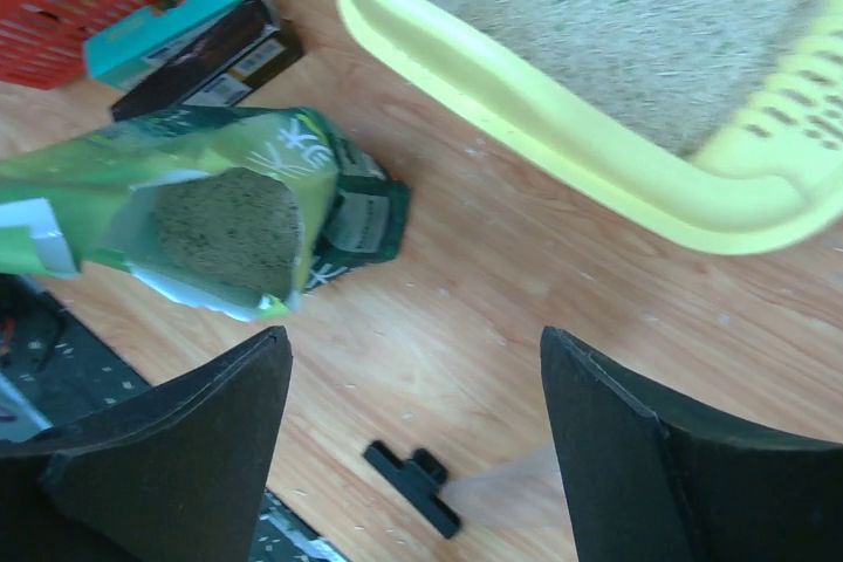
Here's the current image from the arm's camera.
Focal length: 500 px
**Question:** Compute the lateral displacement of the green bag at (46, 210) from the center of the fingertips.
**Answer:** I'd say 13.6 centimeters left.

**Question:** How close are the fingertips to the litter box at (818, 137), distance-wise?
**Answer:** The fingertips are 25.4 centimeters from the litter box.

**Question:** Project the fingertip-to-green bag vector onto the approach axis: how long is it?
**Answer:** Roughly 6.0 centimeters.

